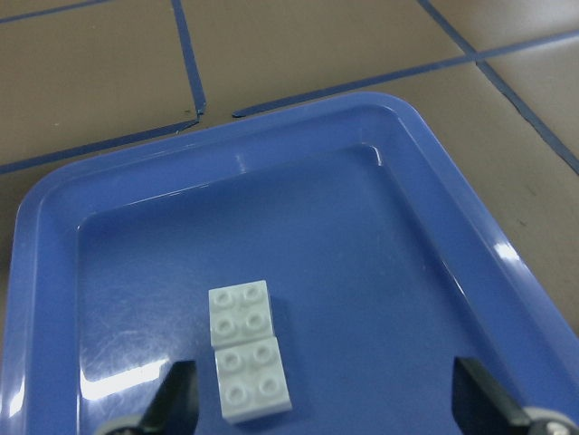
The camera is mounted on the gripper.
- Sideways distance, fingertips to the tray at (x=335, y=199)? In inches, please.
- 0.7 in right.
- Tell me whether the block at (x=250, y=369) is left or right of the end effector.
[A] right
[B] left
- [B] left
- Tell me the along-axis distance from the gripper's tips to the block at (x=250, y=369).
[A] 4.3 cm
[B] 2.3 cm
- [A] 4.3 cm
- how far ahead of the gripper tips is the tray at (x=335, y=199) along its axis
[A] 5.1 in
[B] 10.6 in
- [A] 5.1 in
